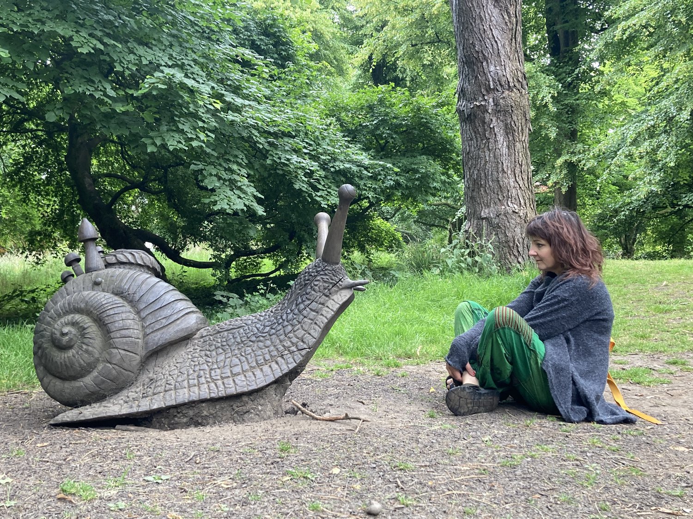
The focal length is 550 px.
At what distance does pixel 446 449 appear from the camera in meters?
2.88

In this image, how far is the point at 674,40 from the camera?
1144 centimetres

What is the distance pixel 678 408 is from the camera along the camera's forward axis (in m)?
3.89

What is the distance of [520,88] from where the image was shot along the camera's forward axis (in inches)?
344

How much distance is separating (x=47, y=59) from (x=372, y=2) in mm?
13075

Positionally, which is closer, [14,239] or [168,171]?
[168,171]

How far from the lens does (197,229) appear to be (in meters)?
10.0

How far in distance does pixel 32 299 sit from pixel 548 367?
8635 mm

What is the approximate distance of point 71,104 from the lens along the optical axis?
655 centimetres

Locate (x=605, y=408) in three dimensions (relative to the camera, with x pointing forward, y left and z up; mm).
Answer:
(3494, -1654, -956)

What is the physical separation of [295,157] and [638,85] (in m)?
16.1

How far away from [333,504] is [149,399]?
5.42 ft

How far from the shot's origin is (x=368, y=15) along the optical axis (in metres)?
18.9

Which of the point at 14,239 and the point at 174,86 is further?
the point at 14,239

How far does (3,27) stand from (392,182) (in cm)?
640

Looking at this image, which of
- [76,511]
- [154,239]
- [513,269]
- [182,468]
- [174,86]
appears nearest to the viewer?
[76,511]

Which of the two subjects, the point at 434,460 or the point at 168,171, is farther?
the point at 168,171

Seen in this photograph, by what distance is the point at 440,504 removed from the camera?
2270mm

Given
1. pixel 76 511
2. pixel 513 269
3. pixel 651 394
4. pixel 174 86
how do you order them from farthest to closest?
pixel 513 269 → pixel 174 86 → pixel 651 394 → pixel 76 511

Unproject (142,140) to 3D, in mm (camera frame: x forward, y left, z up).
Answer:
(6625, 2476, 1449)

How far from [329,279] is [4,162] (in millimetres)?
9293

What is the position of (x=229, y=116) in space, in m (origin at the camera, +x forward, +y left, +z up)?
(7.26, 1.56, 1.90)

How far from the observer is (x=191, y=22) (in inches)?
289
